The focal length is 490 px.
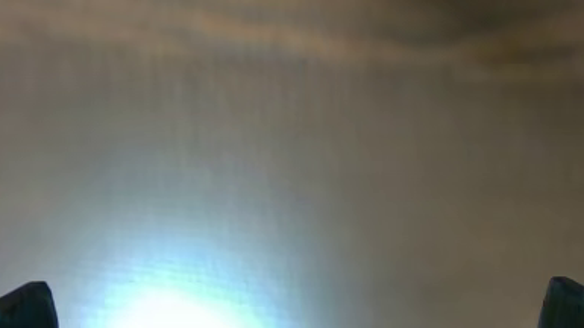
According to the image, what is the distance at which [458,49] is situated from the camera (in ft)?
0.909

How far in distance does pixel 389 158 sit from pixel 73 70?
191mm

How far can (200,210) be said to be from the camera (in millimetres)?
288

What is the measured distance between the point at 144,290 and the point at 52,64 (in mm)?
143

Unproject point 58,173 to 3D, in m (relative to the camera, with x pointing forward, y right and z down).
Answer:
(0.290, -0.137, 0.006)

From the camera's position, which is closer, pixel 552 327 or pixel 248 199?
pixel 552 327

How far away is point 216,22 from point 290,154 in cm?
8.8

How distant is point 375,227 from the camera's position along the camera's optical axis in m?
0.284

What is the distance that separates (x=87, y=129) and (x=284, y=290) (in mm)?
148

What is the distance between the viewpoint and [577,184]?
0.914ft

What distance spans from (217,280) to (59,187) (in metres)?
0.108

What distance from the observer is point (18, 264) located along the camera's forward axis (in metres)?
0.294

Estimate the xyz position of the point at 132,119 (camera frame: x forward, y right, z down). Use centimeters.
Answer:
(28.6, -9.3, -2.6)

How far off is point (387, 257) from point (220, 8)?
0.566 ft

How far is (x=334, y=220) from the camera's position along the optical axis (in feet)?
0.935

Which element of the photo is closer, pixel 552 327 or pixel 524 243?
pixel 552 327

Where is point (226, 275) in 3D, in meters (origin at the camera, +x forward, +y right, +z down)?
(0.289, -0.038, 0.064)

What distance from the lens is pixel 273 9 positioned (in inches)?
11.02

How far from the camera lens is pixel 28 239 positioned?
0.960 feet

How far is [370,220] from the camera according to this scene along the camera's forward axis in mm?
284

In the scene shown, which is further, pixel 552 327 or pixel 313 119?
pixel 313 119
